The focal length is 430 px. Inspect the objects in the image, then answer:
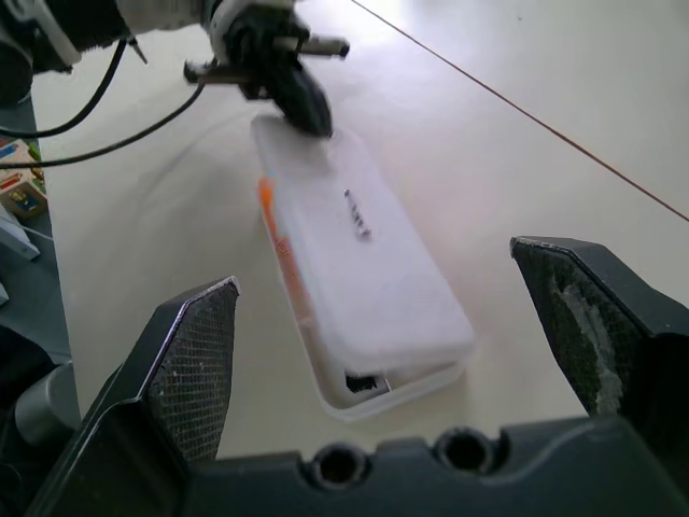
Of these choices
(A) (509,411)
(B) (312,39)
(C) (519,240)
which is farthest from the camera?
(B) (312,39)

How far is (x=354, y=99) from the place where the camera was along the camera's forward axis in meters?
0.392

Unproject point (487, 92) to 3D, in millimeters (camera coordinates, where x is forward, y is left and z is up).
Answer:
(382, -134, 150)

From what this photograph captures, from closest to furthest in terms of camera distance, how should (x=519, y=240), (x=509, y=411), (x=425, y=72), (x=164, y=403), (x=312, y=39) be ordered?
(x=164, y=403)
(x=519, y=240)
(x=509, y=411)
(x=312, y=39)
(x=425, y=72)

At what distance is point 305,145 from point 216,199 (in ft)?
0.322

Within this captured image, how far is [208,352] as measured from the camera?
82 mm

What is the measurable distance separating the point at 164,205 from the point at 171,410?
0.307 metres

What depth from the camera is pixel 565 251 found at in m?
0.079

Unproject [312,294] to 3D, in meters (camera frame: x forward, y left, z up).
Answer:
(0.213, 0.013, -0.018)

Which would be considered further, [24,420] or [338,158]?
[24,420]

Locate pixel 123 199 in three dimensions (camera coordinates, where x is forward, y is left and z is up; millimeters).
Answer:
(352, 180, 49)

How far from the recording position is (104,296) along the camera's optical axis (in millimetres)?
300

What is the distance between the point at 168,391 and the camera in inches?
2.60

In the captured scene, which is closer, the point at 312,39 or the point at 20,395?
the point at 312,39

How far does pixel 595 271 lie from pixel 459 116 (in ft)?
1.068

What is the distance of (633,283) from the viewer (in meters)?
0.067

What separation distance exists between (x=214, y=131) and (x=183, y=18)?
11.0 centimetres

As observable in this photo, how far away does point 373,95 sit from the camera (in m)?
0.394

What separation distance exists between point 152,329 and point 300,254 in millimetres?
151

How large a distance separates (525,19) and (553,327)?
0.471 metres

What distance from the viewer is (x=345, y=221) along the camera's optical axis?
0.794ft

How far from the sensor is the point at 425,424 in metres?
0.221

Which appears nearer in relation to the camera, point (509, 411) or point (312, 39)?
point (509, 411)
